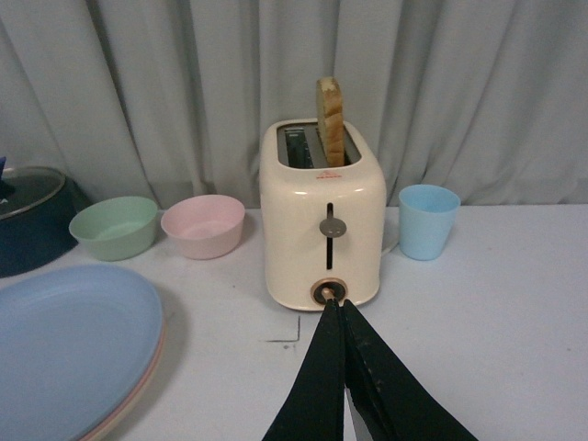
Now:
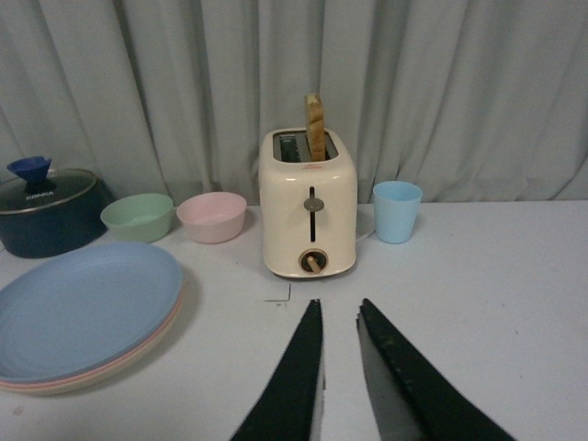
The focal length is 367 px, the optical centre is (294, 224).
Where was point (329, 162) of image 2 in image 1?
[350, 168]
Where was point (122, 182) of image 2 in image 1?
[97, 182]
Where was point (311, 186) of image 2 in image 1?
[329, 203]
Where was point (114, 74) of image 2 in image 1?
[78, 52]
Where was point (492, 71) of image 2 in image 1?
[550, 48]
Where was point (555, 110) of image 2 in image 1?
out of view
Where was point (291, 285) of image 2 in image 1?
[301, 318]
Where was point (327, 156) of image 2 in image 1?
[347, 159]
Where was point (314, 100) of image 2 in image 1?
[331, 86]
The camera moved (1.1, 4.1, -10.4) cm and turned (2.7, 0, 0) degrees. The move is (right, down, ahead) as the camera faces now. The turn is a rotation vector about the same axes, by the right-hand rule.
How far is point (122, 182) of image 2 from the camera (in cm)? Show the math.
Same point in image 1: (97, 182)
Lens distortion: small
Corrected for the turn = (97, 182) rotated by (-2.7, 0, 0) degrees = (98, 199)
Parallax in x = 98 − 122 = -24 px
Pixels from centre = 98 − 294 = -196 px
Depth = (focal length × move right − pixels from centre × move ahead) / parallax = (367 × 1.1 − (-196) × (-10.4)) / (-24) = (403.7 − 2038.4) / (-24) = -1634.7 / (-24) = 68.1 cm
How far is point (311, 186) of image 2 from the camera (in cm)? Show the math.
Same point in image 1: (329, 203)
Lens distortion: small
Corrected for the turn = (329, 203) rotated by (-2.7, 0, 0) degrees = (329, 220)
Parallax in y = 220 − 186 = 34 px
Pixels from centre = 220 − 224 = -4 px
Depth = (focal length × move down − pixels from centre × move ahead) / parallax = (367 × 4.1 − (-4) × (-10.4)) / 34 = (1504.7 − 41.6) / 34 = 1463.1 / 34 = 43.0 cm
